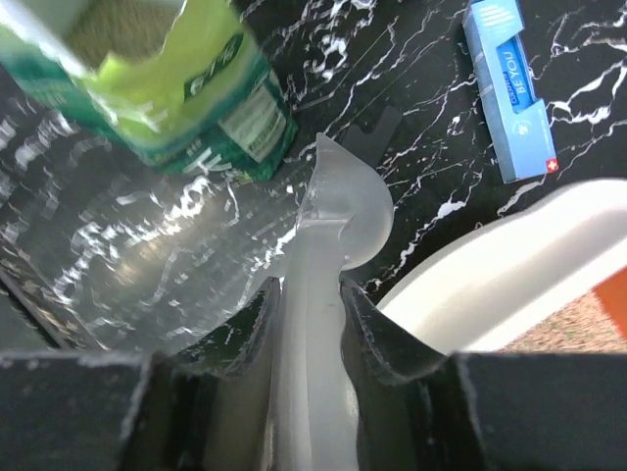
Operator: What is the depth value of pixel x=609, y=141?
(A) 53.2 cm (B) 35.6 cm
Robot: (B) 35.6 cm
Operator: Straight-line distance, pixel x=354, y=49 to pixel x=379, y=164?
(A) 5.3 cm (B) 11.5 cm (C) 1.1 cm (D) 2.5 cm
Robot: (B) 11.5 cm
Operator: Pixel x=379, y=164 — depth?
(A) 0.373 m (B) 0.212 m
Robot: (A) 0.373 m
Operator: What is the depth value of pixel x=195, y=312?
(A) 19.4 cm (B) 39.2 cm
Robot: (B) 39.2 cm
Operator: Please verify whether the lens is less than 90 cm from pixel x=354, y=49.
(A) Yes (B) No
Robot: (A) Yes
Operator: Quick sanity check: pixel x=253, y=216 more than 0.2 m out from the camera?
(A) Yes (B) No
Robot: (A) Yes
